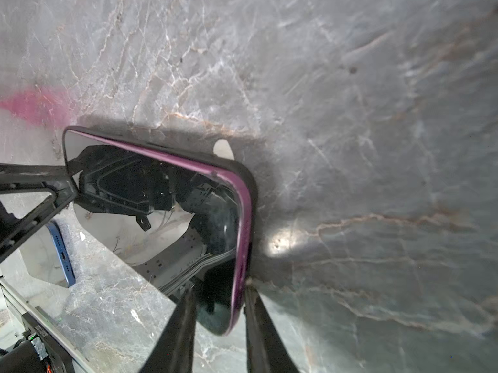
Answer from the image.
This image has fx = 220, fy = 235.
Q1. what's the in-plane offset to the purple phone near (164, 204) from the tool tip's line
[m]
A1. left 0.026 / up 0.027

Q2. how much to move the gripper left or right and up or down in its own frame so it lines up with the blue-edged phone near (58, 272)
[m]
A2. left 0.177 / down 0.112

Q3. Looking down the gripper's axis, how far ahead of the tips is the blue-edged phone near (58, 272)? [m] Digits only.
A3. 0.113

